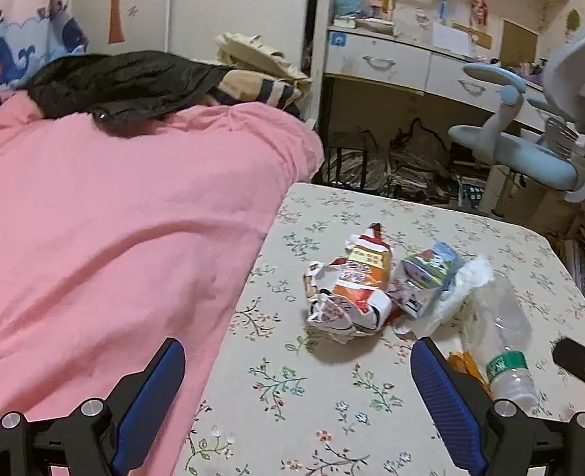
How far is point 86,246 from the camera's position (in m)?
0.242

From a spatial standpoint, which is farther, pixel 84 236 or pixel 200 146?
pixel 200 146

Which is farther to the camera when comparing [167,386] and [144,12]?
[144,12]

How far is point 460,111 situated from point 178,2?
5.049 feet

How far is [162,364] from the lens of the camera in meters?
0.090

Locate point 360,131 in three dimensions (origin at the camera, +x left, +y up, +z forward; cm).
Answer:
(-38.6, 60.7, 172.8)

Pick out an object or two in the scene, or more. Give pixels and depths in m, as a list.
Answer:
- green label [507,363]: 0.206 m
- pink cover [65,251]: 0.236 m
- white tissue [467,284]: 0.279 m
- blue desk chair [553,136]: 0.591 m
- floral-cloth table [340,443]: 0.190 m

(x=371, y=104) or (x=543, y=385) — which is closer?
(x=543, y=385)

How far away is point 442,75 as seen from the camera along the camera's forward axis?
1.081 m

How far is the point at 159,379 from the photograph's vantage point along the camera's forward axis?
0.086 meters

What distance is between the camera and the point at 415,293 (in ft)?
0.877

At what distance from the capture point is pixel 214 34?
1091mm

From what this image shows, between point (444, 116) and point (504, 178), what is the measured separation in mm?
577

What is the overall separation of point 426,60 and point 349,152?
1.991 ft

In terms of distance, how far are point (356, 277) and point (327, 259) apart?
0.306 feet

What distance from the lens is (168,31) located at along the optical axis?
1088mm

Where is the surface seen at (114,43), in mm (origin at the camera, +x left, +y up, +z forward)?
(817, 909, 1107)

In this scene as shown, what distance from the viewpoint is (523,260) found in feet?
1.389
